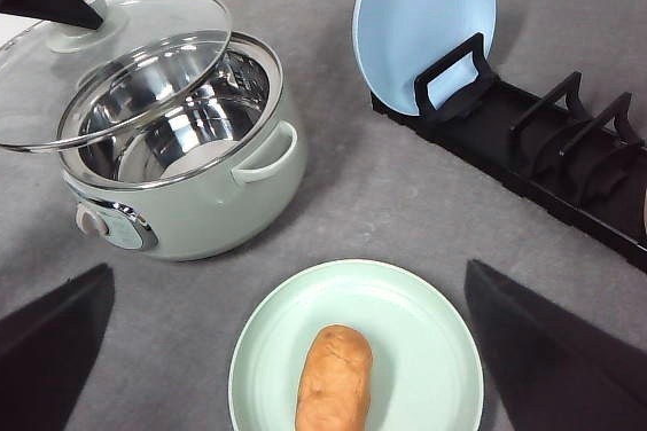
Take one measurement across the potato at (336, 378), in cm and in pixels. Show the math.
Actual size ≈ 5.1 cm
Edges: (301, 376), (369, 381)
Size in the image = √((369 - 301)² + (381 - 376)²) = 68 px
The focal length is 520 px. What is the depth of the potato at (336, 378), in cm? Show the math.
Depth = focal length · actual size / size in the image = 520 · 5.1 / 68 = 39.0 cm
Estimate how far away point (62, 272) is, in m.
0.575
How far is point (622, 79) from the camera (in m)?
0.592
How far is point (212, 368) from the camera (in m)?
0.463
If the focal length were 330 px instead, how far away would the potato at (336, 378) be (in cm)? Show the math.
Depth = focal length · actual size / size in the image = 330 · 5.1 / 68 = 24.7 cm
